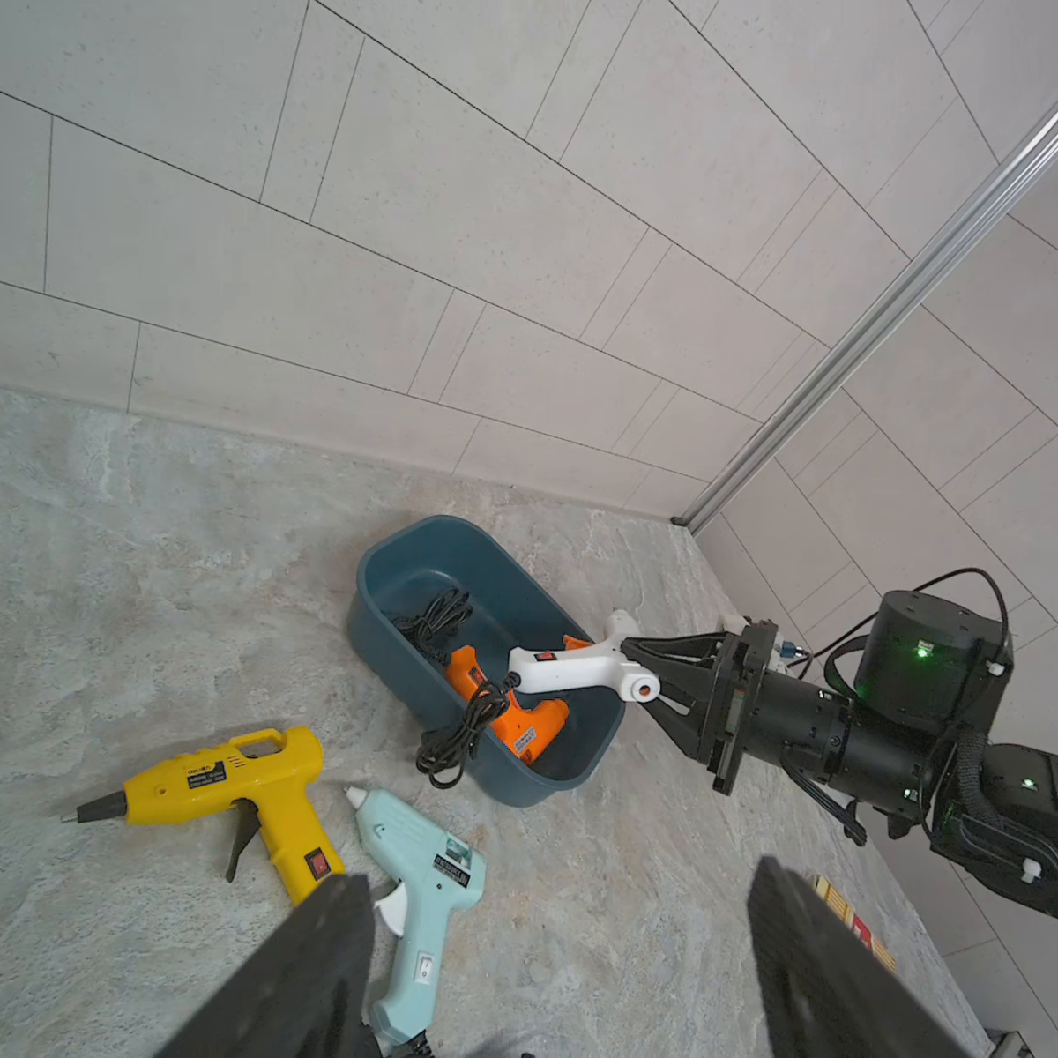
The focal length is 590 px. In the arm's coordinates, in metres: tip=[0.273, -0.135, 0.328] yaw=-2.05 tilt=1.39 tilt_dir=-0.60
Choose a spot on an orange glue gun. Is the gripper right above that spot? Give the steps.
Orange glue gun: at (523, 725)
Going straight down, the gripper lands: below the picture
Gap right in the picture ~ 0.140 m
Gap up in the picture ~ 0.258 m
Picture right, in the arm's axes = (cos(yaw), sin(yaw)) = (cos(-2.05), sin(-2.05)) = (-0.461, -0.887)
Picture up, in the arm's axes = (-sin(yaw), cos(yaw)) = (0.887, -0.461)
Move = gap right * picture right + gap up * picture up = 0.140 * (-0.461, -0.887) + 0.258 * (0.887, -0.461) = (0.164, -0.243) m
Goal = tip + move = (0.273, -0.135) + (0.164, -0.243) = (0.437, -0.378) m
Distance to move = sqrt(0.164**2 + (-0.243)**2) = 0.293 m
Lined up (within 0.02 m)? 0.293 >= 0.02, so no
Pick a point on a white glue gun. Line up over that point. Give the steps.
White glue gun: at (568, 667)
Going straight down, the gripper lands: below the picture
Gap right in the picture ~ 0.129 m
Gap up in the picture ~ 0.250 m
Picture right, in the arm's axes = (cos(yaw), sin(yaw)) = (cos(-2.05), sin(-2.05)) = (-0.461, -0.887)
Picture up, in the arm's axes = (-sin(yaw), cos(yaw)) = (0.887, -0.461)
Move = gap right * picture right + gap up * picture up = 0.129 * (-0.461, -0.887) + 0.250 * (0.887, -0.461) = (0.162, -0.230) m
Goal = tip + move = (0.273, -0.135) + (0.162, -0.230) = (0.435, -0.365) m
Distance to move = sqrt(0.162**2 + (-0.230)**2) = 0.281 m
Lined up already (within 0.02 m)? 0.281 >= 0.02, so no
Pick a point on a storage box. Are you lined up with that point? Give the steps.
Storage box: at (384, 641)
Going straight down, the gripper lands: below the picture
Gap right in the picture ~ 0.008 m
Gap up in the picture ~ 0.270 m
Picture right, in the arm's axes = (cos(yaw), sin(yaw)) = (cos(-2.05), sin(-2.05)) = (-0.461, -0.887)
Picture up, in the arm's axes = (-sin(yaw), cos(yaw)) = (0.887, -0.461)
Move = gap right * picture right + gap up * picture up = 0.008 * (-0.461, -0.887) + 0.270 * (0.887, -0.461) = (0.236, -0.132) m
Goal = tip + move = (0.273, -0.135) + (0.236, -0.132) = (0.509, -0.267) m
Distance to move = sqrt(0.236**2 + (-0.132)**2) = 0.270 m
Lined up (within 0.02 m)? 0.270 >= 0.02, so no
